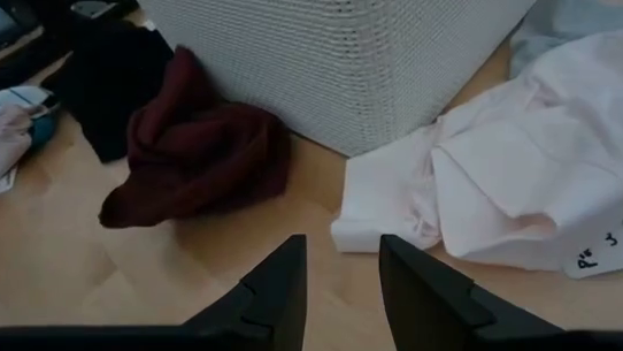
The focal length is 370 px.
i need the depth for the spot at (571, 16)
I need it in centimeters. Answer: about 31.2 cm
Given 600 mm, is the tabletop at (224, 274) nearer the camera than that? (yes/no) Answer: yes
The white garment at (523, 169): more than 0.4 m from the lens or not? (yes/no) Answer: no
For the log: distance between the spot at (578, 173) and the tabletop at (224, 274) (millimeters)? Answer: about 218 mm
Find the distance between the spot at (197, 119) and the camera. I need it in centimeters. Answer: about 29.3 cm
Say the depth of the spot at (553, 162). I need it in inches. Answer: about 8.2 in
